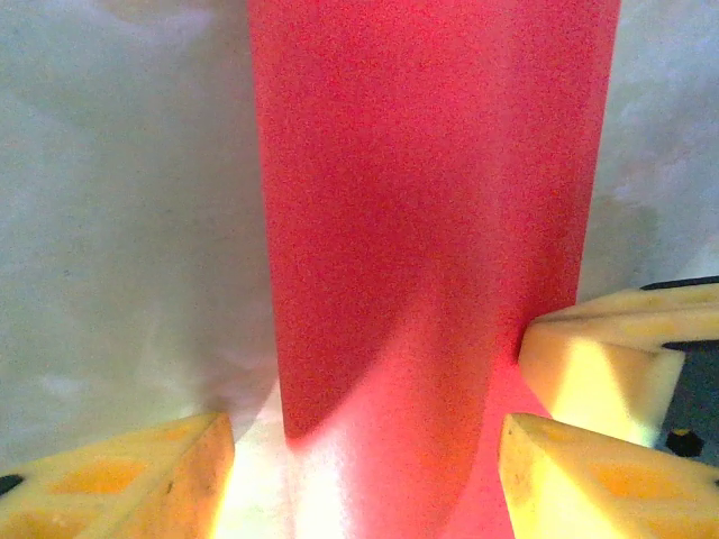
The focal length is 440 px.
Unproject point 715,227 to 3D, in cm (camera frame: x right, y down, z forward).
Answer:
(11.4, -1.3, 14.0)

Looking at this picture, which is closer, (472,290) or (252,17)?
(252,17)

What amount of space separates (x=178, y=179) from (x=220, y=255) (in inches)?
0.61

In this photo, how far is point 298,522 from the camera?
4.33 inches

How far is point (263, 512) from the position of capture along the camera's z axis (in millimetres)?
105

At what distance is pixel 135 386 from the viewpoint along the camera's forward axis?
0.083m

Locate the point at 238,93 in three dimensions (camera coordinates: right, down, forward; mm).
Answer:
(-21, -30, 75)

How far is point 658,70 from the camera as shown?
0.361ft

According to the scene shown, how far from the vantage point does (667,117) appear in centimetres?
11.6

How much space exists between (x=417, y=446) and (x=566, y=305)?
0.057 meters

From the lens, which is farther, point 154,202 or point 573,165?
point 573,165

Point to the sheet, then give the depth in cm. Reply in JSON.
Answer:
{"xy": [428, 225], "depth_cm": 9.7}

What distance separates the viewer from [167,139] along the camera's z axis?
0.073 meters

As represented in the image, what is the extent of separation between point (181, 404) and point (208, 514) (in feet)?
0.070

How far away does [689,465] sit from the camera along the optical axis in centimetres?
6.7

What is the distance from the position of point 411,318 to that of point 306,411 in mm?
32

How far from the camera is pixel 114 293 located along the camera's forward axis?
0.252 ft

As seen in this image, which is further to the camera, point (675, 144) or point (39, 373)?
point (675, 144)
